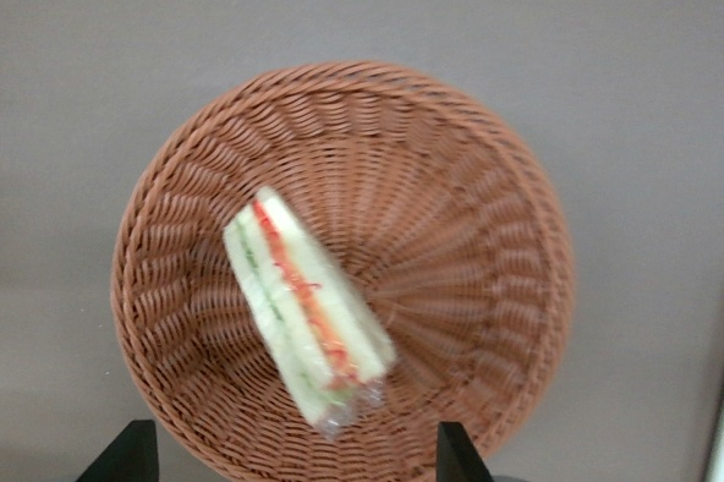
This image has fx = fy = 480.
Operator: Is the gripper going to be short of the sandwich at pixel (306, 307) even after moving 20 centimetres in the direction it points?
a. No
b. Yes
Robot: a.
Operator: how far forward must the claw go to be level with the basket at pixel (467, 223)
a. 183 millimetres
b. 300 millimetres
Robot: a.
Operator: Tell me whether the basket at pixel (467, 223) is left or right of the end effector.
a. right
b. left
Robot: a.
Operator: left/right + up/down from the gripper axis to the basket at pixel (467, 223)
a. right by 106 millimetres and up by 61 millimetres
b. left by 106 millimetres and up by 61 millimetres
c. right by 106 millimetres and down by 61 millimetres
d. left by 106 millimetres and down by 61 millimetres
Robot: a.
